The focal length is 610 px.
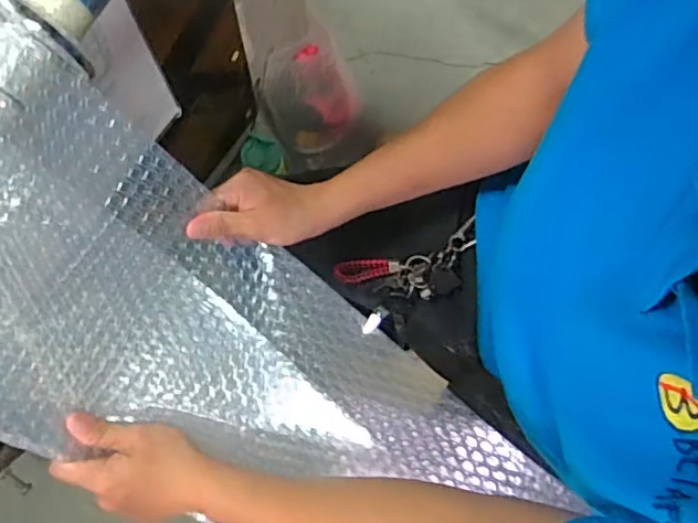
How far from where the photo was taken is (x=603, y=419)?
30.1cm

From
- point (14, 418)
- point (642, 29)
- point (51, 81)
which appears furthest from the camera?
point (14, 418)

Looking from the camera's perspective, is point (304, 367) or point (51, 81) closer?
point (51, 81)

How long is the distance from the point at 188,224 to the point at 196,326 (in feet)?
0.261

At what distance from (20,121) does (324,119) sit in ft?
2.611

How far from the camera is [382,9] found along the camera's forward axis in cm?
130.1

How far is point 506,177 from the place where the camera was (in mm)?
486

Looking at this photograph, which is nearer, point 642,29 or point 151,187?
point 642,29

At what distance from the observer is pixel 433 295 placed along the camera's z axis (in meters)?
0.534

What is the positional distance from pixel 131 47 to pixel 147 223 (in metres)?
0.288

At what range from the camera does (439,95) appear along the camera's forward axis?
1354 millimetres

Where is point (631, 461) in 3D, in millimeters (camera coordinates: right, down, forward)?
(125, 89, 276)

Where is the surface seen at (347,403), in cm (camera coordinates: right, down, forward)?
(-0.1, 12.1, 52.3)

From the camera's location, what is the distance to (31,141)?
37.8cm

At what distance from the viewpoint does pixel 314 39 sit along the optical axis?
108.1cm

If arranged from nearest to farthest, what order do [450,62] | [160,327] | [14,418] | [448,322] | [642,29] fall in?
[642,29]
[14,418]
[160,327]
[448,322]
[450,62]

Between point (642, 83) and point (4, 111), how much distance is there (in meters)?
0.348

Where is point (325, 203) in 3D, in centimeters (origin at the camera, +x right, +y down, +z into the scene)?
(-1.9, -4.7, 50.1)

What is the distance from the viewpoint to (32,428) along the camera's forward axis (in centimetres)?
42.3

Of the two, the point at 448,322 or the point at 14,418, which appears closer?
the point at 14,418

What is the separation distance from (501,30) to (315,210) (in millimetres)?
1002

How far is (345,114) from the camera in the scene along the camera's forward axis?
1.134 metres

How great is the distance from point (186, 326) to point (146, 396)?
61mm
